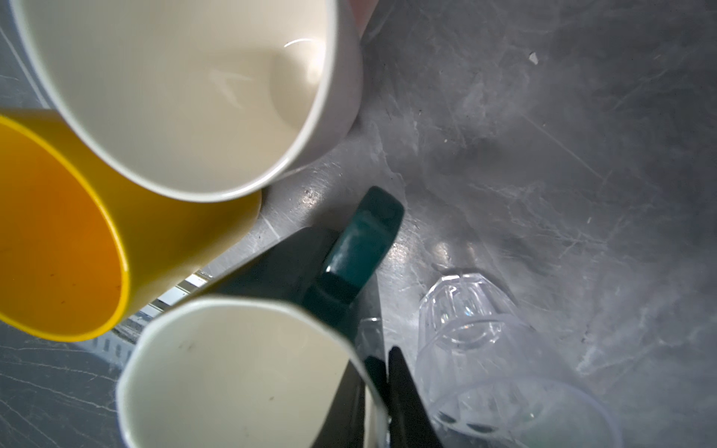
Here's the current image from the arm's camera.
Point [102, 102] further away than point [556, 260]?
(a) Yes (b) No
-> b
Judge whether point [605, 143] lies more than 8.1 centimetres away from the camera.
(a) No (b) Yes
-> b
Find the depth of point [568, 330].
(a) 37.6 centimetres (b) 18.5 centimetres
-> b
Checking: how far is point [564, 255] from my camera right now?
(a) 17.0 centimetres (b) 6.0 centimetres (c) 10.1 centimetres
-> a
